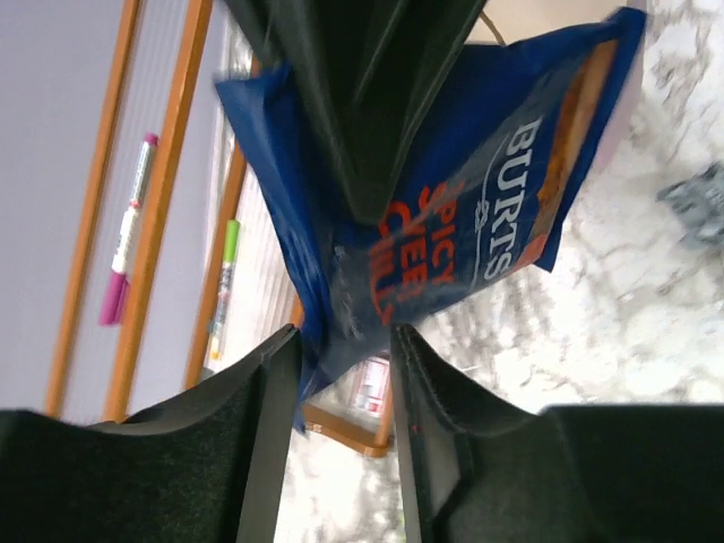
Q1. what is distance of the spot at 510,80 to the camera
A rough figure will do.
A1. 14 centimeters

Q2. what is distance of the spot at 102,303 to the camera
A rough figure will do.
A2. 34 centimeters

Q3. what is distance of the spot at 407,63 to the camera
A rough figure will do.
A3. 12 centimeters

